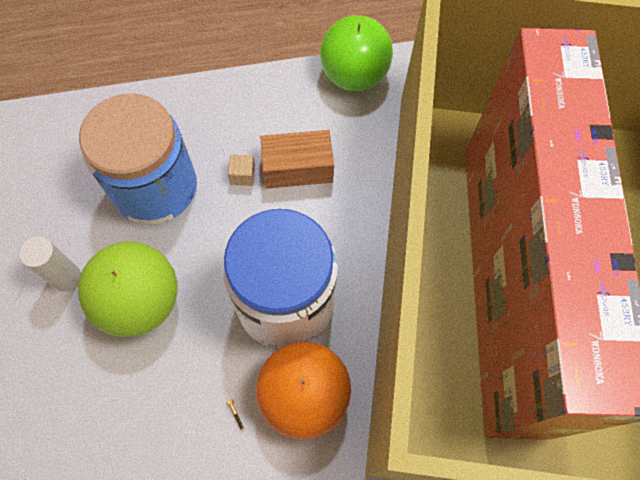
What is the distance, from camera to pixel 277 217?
468 mm

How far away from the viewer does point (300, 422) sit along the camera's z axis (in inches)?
18.52

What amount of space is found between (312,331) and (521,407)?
0.578 feet

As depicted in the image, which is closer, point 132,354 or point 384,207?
point 132,354

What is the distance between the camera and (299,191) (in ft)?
2.011

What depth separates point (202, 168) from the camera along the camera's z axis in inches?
24.47

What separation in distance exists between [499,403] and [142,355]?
0.309 m

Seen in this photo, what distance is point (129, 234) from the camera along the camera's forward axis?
59.4 centimetres

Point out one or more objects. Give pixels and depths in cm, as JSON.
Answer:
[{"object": "jar", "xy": [138, 158], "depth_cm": 50.5}, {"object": "block", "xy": [241, 170], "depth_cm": 59.5}]

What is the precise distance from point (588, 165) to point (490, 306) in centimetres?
15.3

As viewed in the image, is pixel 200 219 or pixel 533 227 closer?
pixel 533 227

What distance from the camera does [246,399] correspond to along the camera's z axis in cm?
53.7

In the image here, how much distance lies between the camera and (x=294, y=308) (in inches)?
17.46

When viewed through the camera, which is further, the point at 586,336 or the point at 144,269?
the point at 144,269

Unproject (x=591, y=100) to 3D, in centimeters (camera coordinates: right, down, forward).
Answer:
(19.2, -9.9, 43.4)

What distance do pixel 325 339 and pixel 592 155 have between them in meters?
0.272

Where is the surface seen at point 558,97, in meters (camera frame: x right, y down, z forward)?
(0.169, -0.101, 0.434)

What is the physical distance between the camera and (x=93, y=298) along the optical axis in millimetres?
497
